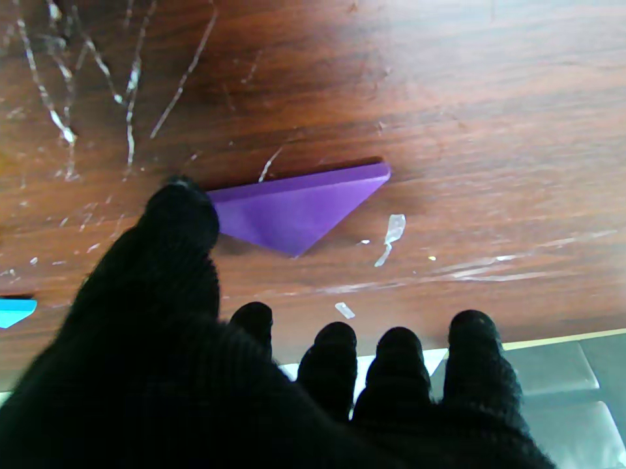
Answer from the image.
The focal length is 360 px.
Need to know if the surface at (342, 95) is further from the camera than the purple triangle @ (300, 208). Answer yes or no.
No
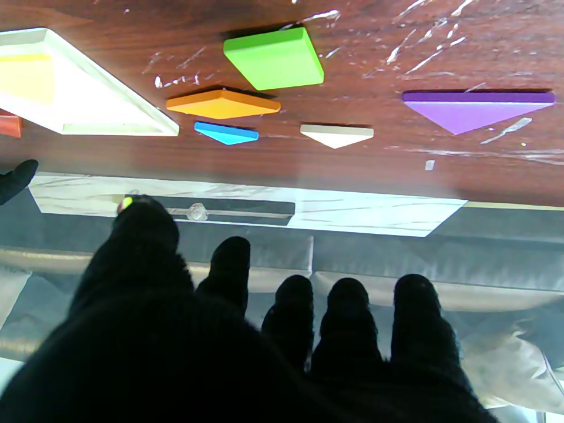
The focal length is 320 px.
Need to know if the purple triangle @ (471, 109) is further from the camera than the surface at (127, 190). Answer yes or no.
No
